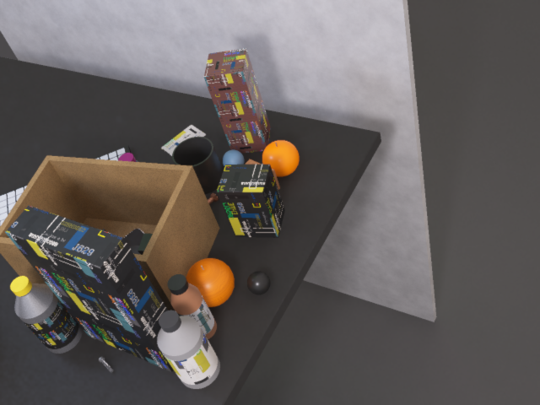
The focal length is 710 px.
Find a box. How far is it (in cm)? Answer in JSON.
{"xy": [94, 281], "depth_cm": 98.2}
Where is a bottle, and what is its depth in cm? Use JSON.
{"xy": [191, 304], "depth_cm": 109.3}
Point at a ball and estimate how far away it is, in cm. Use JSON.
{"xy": [233, 158], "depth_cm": 137.8}
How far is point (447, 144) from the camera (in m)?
2.60
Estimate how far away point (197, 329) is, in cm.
104.8
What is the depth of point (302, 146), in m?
1.41
